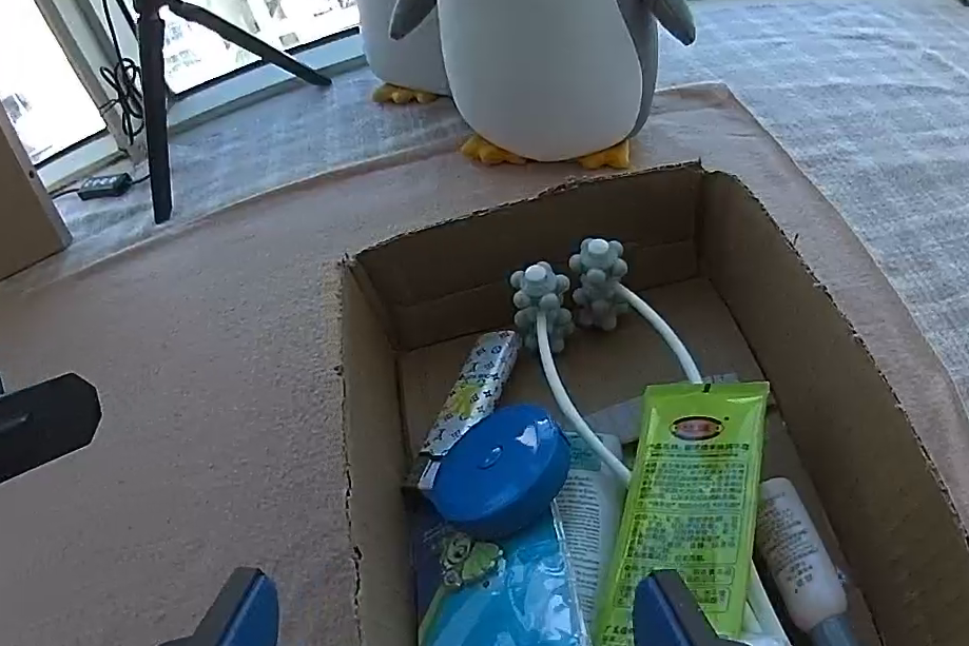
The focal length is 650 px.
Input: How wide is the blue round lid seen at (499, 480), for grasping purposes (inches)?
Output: My estimate is 1.8 inches.
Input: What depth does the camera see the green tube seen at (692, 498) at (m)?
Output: Approximately 0.188 meters.
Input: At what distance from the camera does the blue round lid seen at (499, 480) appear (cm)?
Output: 20.7 centimeters, roughly.
